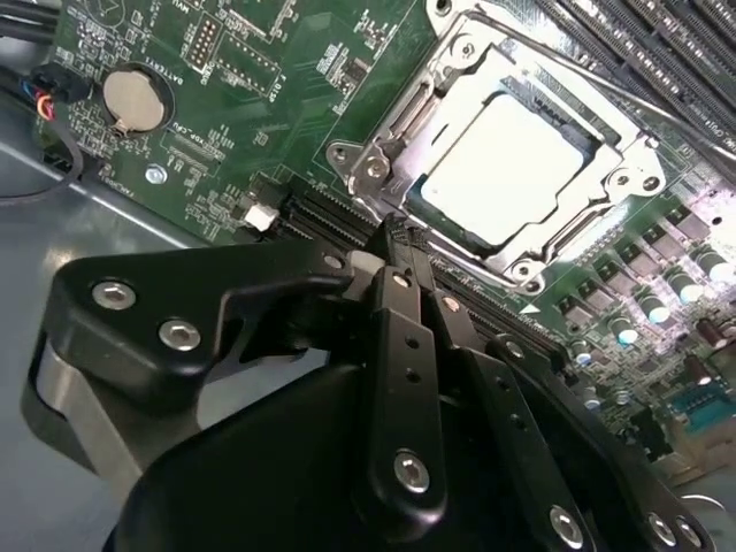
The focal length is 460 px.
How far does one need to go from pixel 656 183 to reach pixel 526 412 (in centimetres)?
11.5

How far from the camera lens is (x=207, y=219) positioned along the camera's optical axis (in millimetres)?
179

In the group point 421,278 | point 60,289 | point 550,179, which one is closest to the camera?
point 60,289

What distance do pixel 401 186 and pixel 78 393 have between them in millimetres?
116

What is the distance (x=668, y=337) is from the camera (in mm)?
196

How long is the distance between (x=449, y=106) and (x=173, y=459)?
12.4 cm

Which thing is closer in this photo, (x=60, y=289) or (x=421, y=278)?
(x=60, y=289)

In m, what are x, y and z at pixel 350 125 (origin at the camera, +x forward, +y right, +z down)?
(0.154, -0.005, -0.050)

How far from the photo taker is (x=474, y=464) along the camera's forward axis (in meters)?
0.078

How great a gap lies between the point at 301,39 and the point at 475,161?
67 millimetres

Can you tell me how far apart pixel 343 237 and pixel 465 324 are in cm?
7.1

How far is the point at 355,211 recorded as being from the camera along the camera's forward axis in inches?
6.78

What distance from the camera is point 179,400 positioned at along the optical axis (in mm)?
69

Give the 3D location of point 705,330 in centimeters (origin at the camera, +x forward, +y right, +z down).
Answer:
(18.7, 14.1, 2.4)

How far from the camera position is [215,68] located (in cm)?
14.7

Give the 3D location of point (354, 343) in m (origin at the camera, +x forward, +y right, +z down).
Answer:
(0.104, -0.002, 0.016)

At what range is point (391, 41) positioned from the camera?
0.139 meters

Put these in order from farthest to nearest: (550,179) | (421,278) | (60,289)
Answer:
(550,179) > (421,278) > (60,289)

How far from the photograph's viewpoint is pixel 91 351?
6.6cm

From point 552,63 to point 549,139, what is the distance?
0.022m

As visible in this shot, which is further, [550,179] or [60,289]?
[550,179]

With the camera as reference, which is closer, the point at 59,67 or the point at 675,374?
the point at 59,67

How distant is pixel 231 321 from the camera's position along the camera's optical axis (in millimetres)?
91
